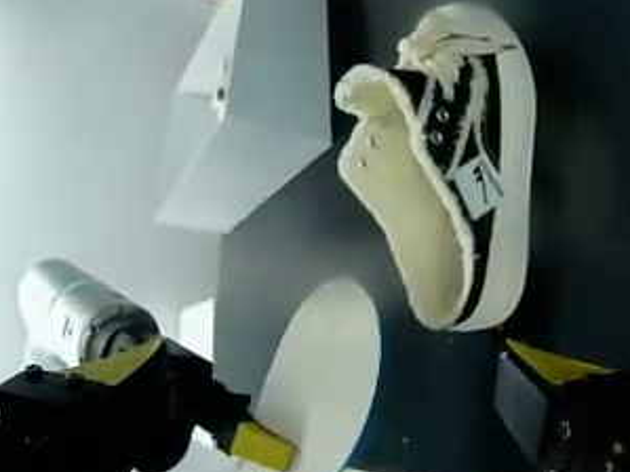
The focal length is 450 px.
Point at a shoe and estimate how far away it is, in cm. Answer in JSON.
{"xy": [435, 159], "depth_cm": 25.7}
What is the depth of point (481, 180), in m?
0.275
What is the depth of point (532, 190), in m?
0.294
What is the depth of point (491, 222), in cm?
27.1
